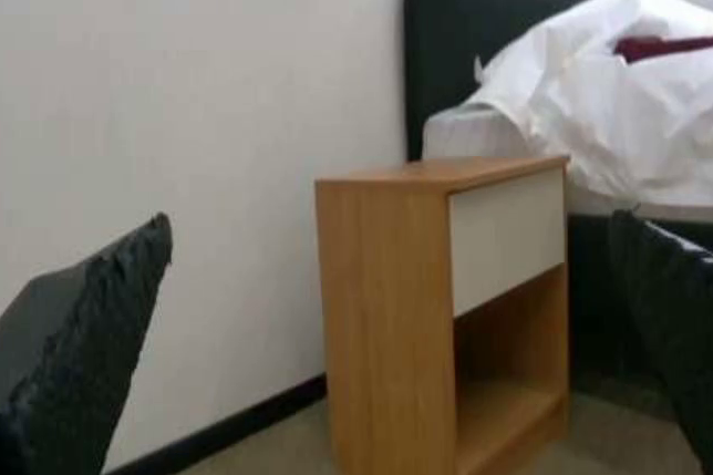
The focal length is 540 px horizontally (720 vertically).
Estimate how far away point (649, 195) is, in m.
1.025
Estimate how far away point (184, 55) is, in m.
1.099
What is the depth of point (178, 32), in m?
1.088
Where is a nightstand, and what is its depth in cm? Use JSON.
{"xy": [443, 254], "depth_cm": 84.0}
